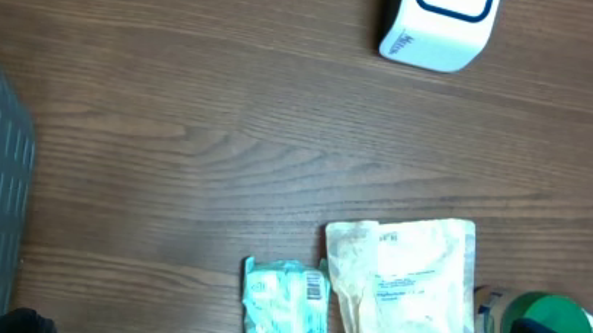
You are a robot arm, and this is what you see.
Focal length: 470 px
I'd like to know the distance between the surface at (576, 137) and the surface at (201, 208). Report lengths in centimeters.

About 40.0 cm.

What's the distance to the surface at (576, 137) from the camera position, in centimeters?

Roughly 51.3 cm.

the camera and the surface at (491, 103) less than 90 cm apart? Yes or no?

yes

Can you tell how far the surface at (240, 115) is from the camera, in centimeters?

Its depth is about 43.9 cm.

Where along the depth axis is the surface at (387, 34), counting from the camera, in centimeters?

It's roughly 44.6 cm from the lens.

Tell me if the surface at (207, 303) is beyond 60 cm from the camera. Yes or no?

no

